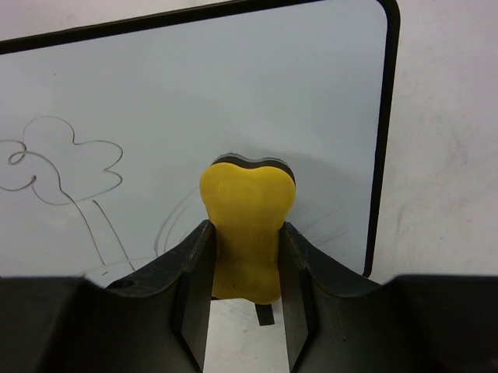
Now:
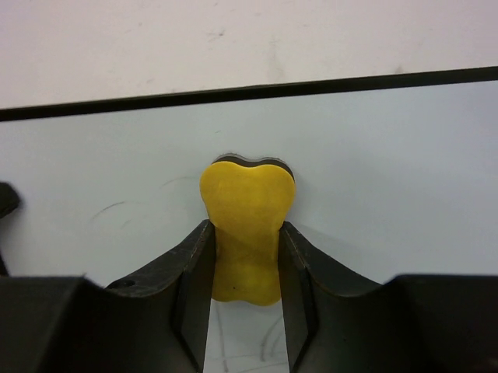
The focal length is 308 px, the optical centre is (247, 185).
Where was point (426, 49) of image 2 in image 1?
out of view
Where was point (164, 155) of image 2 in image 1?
[31, 94]
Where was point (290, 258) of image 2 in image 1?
on the gripper
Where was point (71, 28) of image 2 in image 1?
out of view
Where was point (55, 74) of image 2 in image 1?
out of view
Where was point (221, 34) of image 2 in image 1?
out of view
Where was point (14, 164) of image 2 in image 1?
out of view
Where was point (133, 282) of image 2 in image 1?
on the gripper
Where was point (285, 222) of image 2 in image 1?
on the gripper
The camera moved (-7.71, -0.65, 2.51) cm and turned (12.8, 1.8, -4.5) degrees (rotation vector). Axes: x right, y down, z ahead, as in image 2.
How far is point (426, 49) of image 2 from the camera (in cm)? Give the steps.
In image 1: out of view, so can't triangulate
Depth ≈ 31.6 cm
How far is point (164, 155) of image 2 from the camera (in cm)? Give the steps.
In image 1: (31, 94)
Lens distortion: small
Without the rotation = (31, 94) rotated by (-12.8, -1.8, 4.5) degrees = (32, 148)
Parallax in x = 32 - 164 = -132 px
Pixels from centre = 32 - 247 = -215 px
Depth = (focal length · move right - pixels from centre · move ahead) / parallax = (308 · (-7.71) - (-215) · 2.51) / (-132) = (-2374.68 - (-539.65)) / (-132) = -1835.03 / (-132) = 13.9 cm
